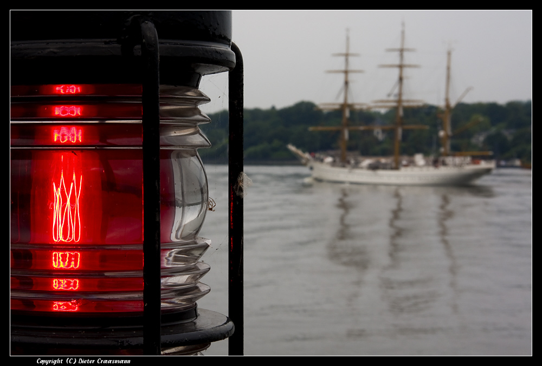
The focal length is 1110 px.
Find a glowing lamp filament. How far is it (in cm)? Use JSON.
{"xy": [66, 206], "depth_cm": 96.0}
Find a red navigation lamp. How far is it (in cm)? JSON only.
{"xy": [107, 193], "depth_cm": 96.0}
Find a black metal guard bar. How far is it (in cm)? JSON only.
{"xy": [150, 187], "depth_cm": 95.3}
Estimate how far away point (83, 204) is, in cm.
96.0
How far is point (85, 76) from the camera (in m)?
0.959
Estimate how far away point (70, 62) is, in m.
0.958
